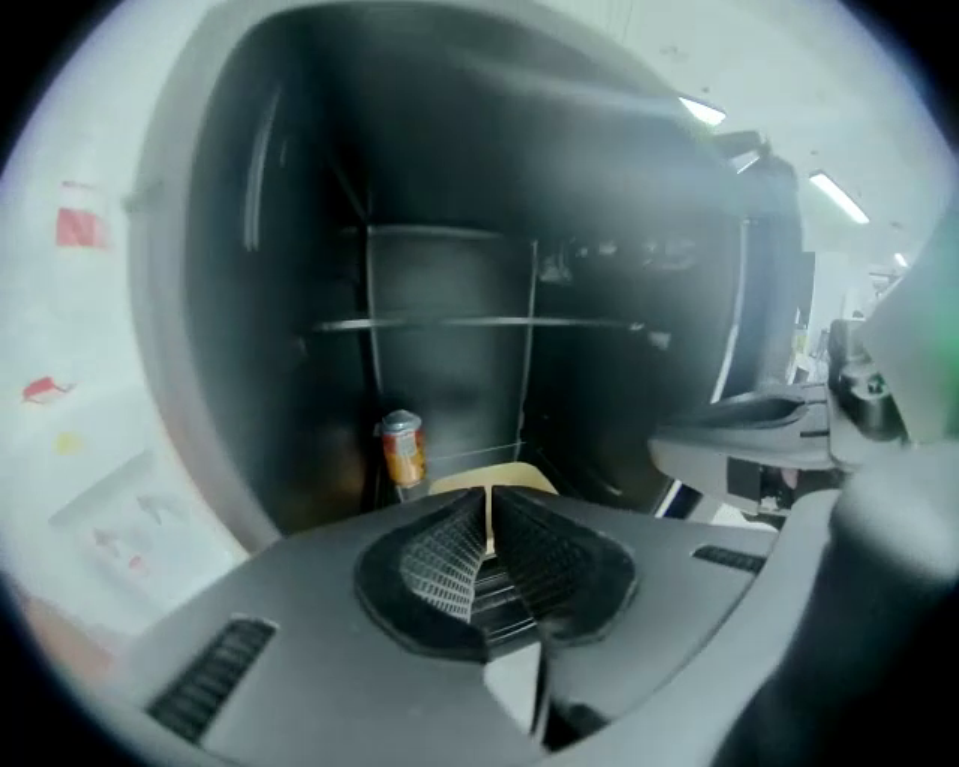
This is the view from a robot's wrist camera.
> In the real world, how wide is the orange drink can? Use inches.
2 in
